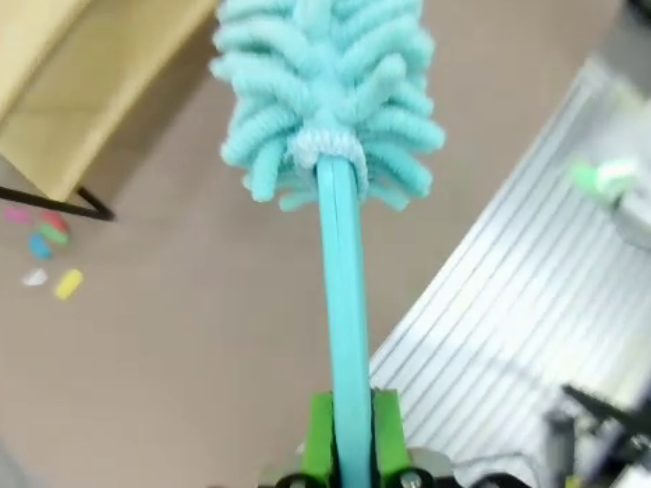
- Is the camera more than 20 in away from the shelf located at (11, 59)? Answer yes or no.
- no
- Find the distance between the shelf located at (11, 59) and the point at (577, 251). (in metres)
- 0.86 m
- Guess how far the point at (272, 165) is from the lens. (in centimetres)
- 13 cm
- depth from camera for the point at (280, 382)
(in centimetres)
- 65 cm
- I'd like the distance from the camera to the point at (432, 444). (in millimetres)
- 793 mm
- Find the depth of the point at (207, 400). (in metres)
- 0.65 m
